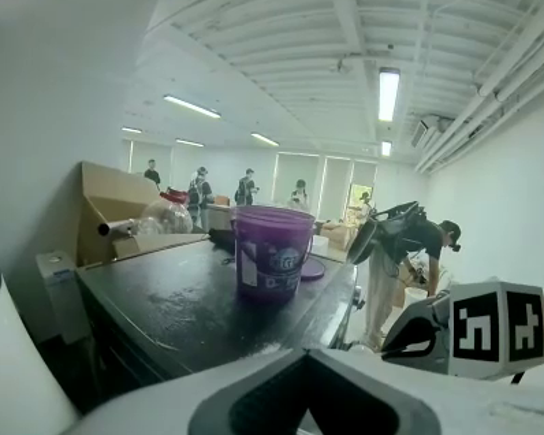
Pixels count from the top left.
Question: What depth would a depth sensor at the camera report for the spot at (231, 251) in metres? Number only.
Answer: 0.65

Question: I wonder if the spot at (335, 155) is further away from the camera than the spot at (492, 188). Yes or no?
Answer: yes

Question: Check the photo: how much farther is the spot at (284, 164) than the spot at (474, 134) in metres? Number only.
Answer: 2.62

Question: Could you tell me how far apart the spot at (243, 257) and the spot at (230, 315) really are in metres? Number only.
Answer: 0.10

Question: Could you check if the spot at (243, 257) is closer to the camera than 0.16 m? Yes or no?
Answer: no

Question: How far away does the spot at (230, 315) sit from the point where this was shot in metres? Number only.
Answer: 0.32

